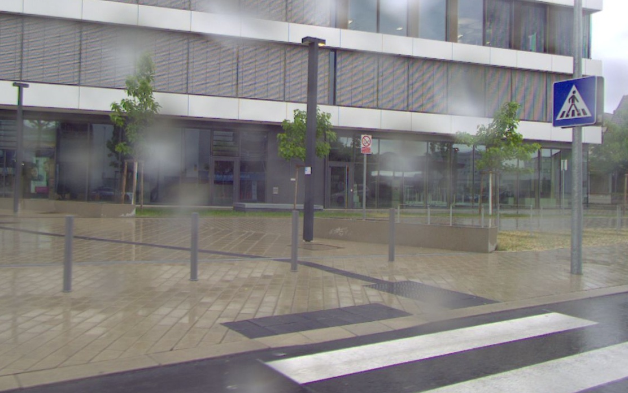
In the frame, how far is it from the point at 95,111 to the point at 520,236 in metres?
21.6

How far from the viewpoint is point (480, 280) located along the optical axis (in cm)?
828

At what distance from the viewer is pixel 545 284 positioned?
318 inches

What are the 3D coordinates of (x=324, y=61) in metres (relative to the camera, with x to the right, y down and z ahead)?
(0.55, -7.27, 31.35)

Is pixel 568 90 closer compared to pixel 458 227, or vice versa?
pixel 568 90

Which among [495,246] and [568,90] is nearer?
[568,90]

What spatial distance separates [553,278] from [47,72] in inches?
961

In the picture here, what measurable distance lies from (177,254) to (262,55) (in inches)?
877

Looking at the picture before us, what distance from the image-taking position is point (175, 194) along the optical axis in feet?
95.9

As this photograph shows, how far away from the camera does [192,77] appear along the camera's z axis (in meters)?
28.3

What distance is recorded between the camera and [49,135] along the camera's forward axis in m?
26.7

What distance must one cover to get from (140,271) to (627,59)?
56.8ft

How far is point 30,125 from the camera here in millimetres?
26334

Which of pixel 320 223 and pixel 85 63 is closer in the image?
pixel 320 223

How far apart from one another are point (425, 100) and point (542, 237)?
68.6 ft

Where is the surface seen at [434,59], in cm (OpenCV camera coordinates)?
(716, -793, 3439)

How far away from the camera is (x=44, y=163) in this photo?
87.5 feet

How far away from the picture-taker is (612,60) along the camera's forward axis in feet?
30.2

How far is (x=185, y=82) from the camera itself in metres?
28.1

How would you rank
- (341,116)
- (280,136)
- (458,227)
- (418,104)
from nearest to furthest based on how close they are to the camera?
(458,227), (280,136), (341,116), (418,104)

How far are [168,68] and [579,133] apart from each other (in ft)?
87.7

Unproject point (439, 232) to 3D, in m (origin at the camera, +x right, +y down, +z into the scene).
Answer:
(2.63, 0.72, 12.31)

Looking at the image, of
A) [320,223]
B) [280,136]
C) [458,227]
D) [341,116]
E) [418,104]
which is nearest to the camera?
[458,227]
